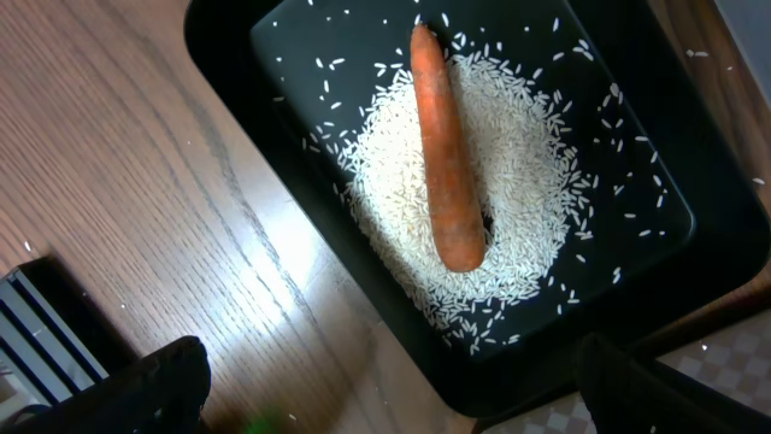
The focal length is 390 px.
- To place the black tray seen at (716, 241) at the horizontal centre of the image, should we move it left or right?
- left
- Relative to the carrot, is the black tray seen at (716, 241) on the left or the right in the image?
- right
- Does the carrot span more than 0.04 meters in width? True or false?
- false
